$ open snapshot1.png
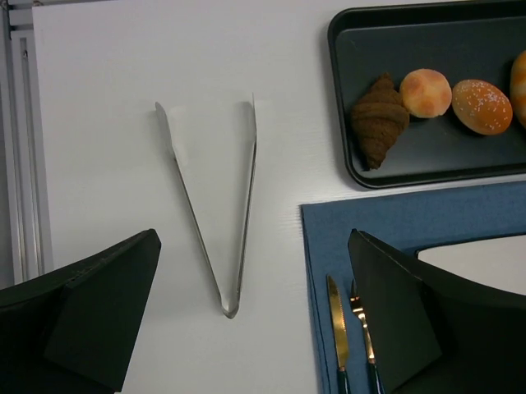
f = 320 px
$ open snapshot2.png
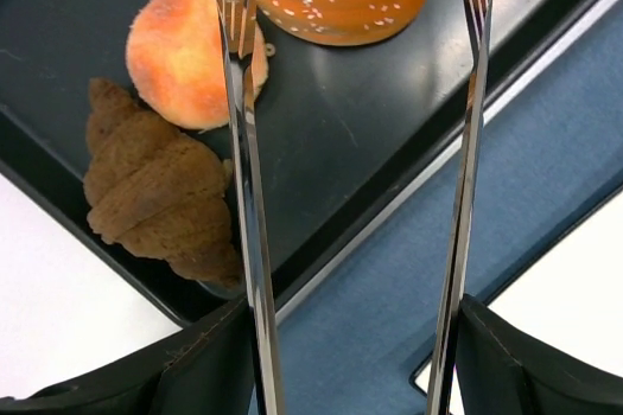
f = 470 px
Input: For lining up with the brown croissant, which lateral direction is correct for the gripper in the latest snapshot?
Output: left
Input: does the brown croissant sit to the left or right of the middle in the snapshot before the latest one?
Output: right
